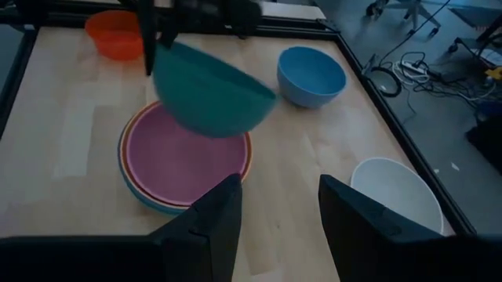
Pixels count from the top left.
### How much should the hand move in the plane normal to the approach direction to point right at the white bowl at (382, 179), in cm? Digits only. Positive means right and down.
[21.3, 15.9]

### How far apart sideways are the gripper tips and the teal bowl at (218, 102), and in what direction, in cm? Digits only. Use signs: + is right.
-4.3

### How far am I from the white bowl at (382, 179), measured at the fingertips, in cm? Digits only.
39.6

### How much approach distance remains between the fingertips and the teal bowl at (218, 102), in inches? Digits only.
5.6

